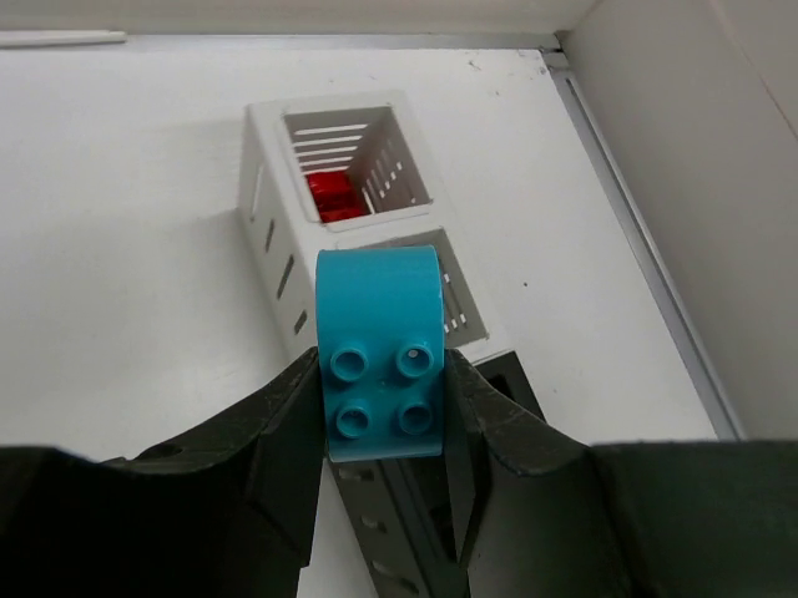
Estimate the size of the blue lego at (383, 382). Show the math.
True size ≈ 5.7 cm
Endpoints: (376, 249), (387, 457)
Apparent size = sqrt((387 - 376)^2 + (457 - 249)^2) = 208 px
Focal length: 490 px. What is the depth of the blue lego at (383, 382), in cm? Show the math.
Depth = focal length * true size / apparent size = 490 * 5.7 / 208 = 13.4 cm
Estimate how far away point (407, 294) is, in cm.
12.9
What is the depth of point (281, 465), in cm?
8.8
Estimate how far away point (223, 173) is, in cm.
40.3
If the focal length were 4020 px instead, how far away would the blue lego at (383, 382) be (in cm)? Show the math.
Depth = focal length * true size / apparent size = 4020 * 5.7 / 208 = 110.2 cm
